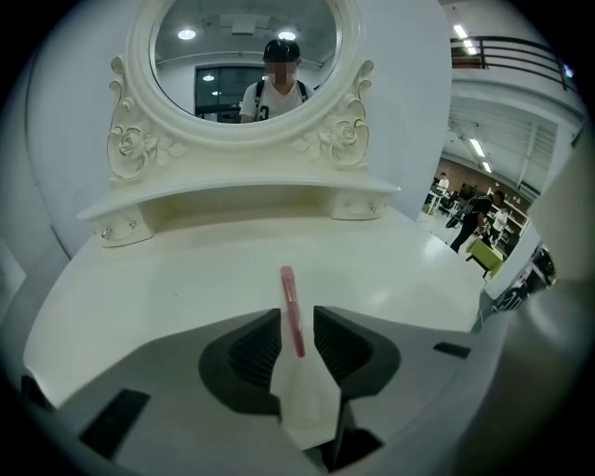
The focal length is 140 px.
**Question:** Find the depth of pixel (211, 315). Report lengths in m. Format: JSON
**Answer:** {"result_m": 0.120}

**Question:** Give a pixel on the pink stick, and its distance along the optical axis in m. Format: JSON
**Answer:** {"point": [290, 307], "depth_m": 0.135}

